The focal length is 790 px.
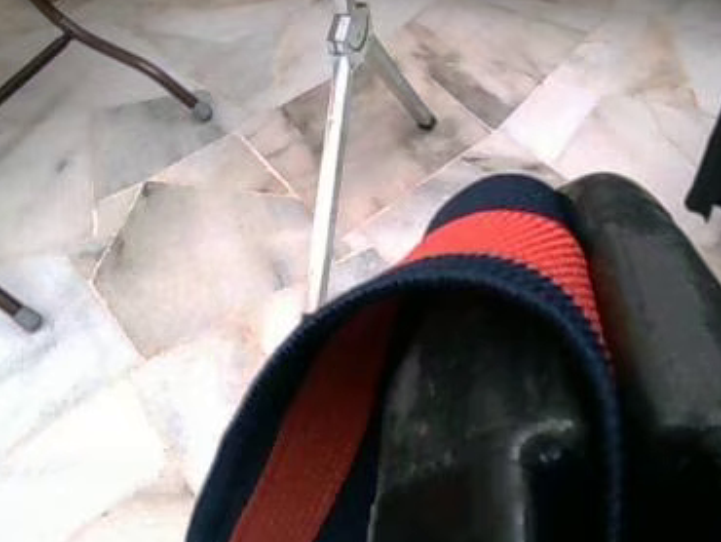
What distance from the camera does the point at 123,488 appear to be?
913mm

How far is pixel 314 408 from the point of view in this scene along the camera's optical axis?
0.08 meters

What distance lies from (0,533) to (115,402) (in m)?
0.18

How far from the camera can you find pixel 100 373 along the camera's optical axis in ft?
3.33

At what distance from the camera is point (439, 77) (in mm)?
1404

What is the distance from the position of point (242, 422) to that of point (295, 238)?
1066mm

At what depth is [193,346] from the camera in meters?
1.03

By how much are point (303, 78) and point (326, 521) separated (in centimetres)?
138.4

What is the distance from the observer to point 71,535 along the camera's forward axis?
2.909 feet

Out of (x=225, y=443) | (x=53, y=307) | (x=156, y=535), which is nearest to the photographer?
(x=225, y=443)

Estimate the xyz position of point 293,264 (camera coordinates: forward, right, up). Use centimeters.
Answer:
(110.4, -9.0, 1.0)

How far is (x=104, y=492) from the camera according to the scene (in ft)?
2.99

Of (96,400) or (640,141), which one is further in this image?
(640,141)

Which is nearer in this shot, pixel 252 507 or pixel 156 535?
pixel 252 507

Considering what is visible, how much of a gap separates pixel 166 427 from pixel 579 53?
0.99 meters

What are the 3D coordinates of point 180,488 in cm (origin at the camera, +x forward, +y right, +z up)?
(90.4, -19.7, -24.0)

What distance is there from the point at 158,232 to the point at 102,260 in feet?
0.28

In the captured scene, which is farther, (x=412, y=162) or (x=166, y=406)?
(x=412, y=162)

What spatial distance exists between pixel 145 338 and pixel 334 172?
325mm

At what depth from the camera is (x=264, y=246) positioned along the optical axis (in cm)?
113.2

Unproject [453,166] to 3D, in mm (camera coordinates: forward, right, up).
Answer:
(1233, 148, 166)

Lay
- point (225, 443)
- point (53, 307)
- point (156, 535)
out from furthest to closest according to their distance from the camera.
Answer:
point (53, 307) → point (156, 535) → point (225, 443)

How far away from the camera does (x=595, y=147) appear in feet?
4.08
